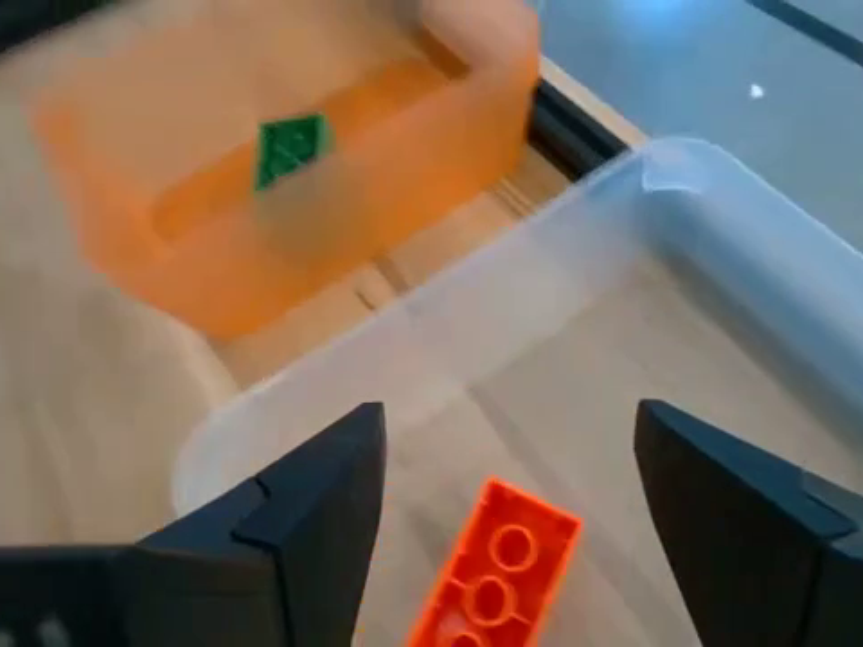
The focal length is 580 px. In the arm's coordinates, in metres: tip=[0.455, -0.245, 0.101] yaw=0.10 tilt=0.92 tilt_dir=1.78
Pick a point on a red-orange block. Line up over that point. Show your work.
Red-orange block: at (488, 567)
Where the gripper would land: (533, 521)
Offset right in the image ≈ -0.014 m
Offset up in the image ≈ -0.013 m
Image right, in the arm's axes = (cos(yaw), sin(yaw)) = (cos(0.10), sin(0.10)) = (0.995, 0.100)
Image up, in the arm's axes = (-sin(yaw), cos(yaw)) = (-0.100, 0.995)
Move = offset right · image right + offset up · image up = -0.014 · (0.995, 0.100) + (-0.013) · (-0.100, 0.995) = (-0.013, -0.014) m
New position = tip + move = (0.455, -0.245) + (-0.013, -0.014) = (0.442, -0.259) m
Length of the move = √((-0.013)² + (-0.014)²) = 0.019 m
Lined up before moving (within 0.02 m)? 0.019 < 0.02, so yes
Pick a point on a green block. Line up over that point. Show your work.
Green block: at (290, 148)
Where the gripper would land: (533, 521)
Offset right in the image ≈ -0.102 m
Offset up in the image ≈ 0.167 m
Image right, in the arm's axes = (cos(yaw), sin(yaw)) = (cos(0.10), sin(0.10)) = (0.995, 0.100)
Image up, in the arm's axes = (-sin(yaw), cos(yaw)) = (-0.100, 0.995)
Move = offset right · image right + offset up · image up = -0.102 · (0.995, 0.100) + 0.167 · (-0.100, 0.995) = (-0.118, 0.156) m
New position = tip + move = (0.455, -0.245) + (-0.118, 0.156) = (0.337, -0.089) m
Length of the move = √((-0.118)² + 0.156²) = 0.196 m
Lined up before moving (within 0.02 m)? 0.196 ≥ 0.02, so no
